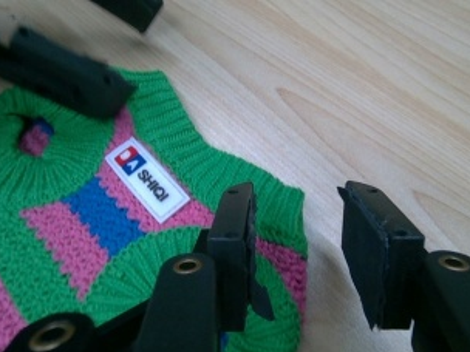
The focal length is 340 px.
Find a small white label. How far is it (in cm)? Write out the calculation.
Pixel: (147, 181)
Edge pixels: (131, 192), (162, 165)
Span in the image = sqrt((162 - 131)^2 + (192 - 165)^2) = 41 px
Actual span ≈ 1.5 cm
Depth = focal length * actual span / span in the image = 340 * 1.5 / 41 = 12.4 cm
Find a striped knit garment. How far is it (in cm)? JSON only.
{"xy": [59, 247], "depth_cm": 11.8}
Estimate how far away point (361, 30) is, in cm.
17.9
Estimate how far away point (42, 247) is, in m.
0.12
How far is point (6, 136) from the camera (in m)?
0.14
